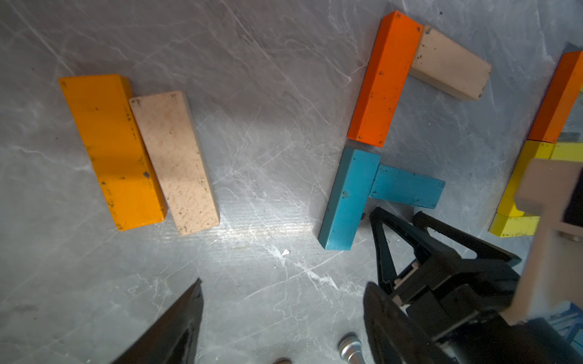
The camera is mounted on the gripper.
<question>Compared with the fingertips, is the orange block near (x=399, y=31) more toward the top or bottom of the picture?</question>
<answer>Top.</answer>
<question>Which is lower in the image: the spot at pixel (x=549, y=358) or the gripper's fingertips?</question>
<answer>The spot at pixel (x=549, y=358).</answer>
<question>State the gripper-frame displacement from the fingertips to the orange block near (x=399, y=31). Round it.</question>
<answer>Right 8 centimetres; up 11 centimetres; forward 12 centimetres.</answer>
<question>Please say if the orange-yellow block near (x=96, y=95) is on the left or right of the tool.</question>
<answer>Left.</answer>
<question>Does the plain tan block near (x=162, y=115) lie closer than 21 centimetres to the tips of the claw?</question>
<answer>Yes.</answer>
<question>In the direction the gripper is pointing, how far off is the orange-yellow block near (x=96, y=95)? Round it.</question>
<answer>Approximately 6 centimetres.</answer>
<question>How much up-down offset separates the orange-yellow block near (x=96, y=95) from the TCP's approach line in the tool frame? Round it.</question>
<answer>Up 8 centimetres.</answer>
